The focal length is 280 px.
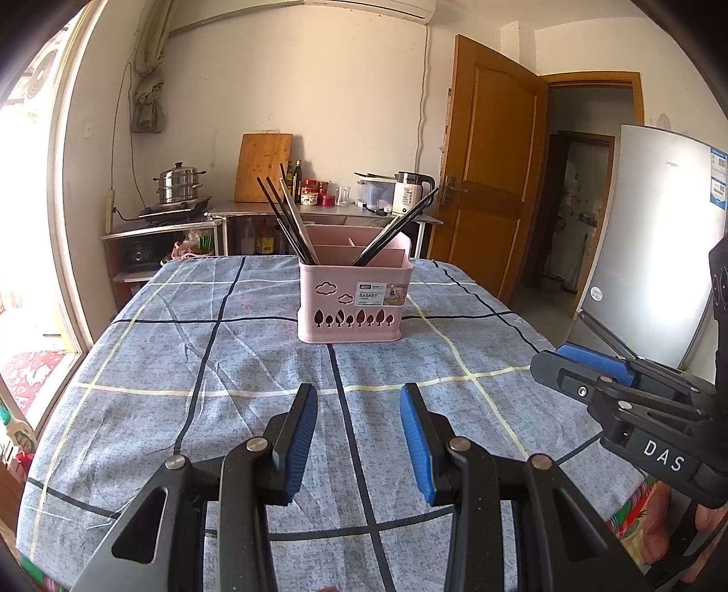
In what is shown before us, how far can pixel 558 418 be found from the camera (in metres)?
0.270

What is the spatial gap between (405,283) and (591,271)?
9.322 ft

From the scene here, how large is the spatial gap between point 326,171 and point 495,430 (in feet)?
5.554

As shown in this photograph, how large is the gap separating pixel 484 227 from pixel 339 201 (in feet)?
3.005

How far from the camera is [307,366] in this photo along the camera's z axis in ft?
1.078

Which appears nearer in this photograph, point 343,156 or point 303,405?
point 303,405

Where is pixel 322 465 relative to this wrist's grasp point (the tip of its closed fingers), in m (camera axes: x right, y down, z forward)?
(-0.033, 0.091, 0.086)

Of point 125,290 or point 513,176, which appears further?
point 513,176

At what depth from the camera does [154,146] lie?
3.756ft

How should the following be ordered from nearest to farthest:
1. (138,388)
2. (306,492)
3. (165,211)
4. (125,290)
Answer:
(306,492) → (138,388) → (165,211) → (125,290)

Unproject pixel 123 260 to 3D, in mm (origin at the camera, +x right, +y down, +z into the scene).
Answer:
(-1361, -334, 1146)

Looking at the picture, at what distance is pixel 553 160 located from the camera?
7.213 feet

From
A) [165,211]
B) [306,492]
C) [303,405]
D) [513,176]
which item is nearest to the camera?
[303,405]

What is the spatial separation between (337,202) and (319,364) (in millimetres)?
1471

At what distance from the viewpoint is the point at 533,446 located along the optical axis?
0.238 m

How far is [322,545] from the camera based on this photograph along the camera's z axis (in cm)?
15.2

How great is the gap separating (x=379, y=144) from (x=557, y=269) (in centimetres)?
292.9

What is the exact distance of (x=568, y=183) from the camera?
2477mm

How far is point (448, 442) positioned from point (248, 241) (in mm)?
1677

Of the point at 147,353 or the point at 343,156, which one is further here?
the point at 343,156

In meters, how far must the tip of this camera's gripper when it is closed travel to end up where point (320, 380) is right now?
0.190

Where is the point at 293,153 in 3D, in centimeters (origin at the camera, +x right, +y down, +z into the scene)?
(-41.0, -100.5, 145.6)

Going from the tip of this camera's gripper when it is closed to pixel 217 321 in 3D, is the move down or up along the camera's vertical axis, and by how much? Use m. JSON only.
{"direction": "up", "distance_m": 0.031}

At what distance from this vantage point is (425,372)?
344 mm

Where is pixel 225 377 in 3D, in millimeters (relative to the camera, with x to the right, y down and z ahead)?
(-154, 67, 289)

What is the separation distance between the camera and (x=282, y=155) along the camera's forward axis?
54.91 inches

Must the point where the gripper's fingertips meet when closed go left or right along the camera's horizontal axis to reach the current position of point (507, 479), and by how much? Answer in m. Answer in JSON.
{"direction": "right", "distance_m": 0.043}
